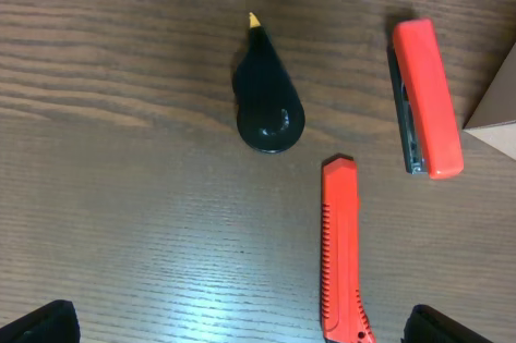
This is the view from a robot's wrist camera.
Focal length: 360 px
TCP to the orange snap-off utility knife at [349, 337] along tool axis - 11 centimetres
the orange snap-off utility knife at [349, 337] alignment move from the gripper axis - 8 centimetres to the right, 13 centimetres down
